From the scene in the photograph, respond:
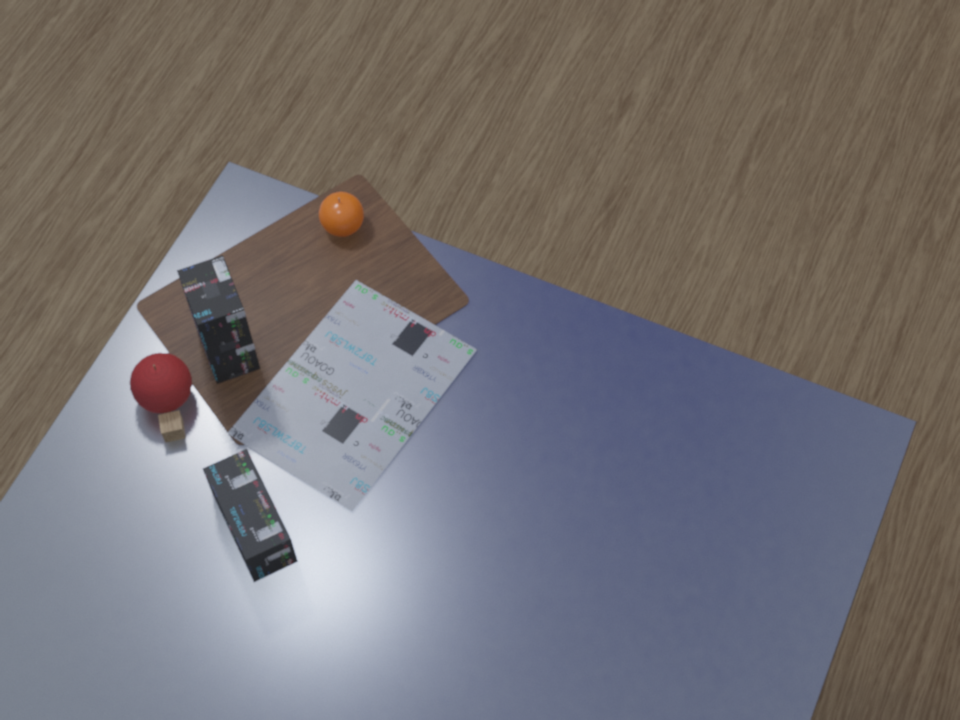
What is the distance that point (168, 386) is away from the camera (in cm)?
200.2

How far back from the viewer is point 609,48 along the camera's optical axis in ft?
11.311

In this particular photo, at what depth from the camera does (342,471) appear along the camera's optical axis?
2009 millimetres

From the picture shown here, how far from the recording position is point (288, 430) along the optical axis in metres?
2.041

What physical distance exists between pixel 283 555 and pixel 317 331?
1.171 feet

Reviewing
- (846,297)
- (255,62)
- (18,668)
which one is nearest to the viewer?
(18,668)

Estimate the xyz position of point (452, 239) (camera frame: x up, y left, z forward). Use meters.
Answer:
(0.256, 0.059, 3.189)

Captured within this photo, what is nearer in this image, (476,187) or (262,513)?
(262,513)

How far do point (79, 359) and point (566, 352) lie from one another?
1334 mm

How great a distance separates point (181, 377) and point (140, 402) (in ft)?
0.213

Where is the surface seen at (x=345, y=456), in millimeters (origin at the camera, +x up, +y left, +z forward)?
(-130, 181, 2020)

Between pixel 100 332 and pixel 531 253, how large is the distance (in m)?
0.909

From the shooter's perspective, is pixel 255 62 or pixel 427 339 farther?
pixel 255 62

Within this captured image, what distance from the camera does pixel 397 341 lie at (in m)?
2.109

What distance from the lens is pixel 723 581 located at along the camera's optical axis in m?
1.930

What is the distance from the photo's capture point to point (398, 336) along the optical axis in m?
2.113

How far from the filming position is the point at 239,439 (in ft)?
6.675
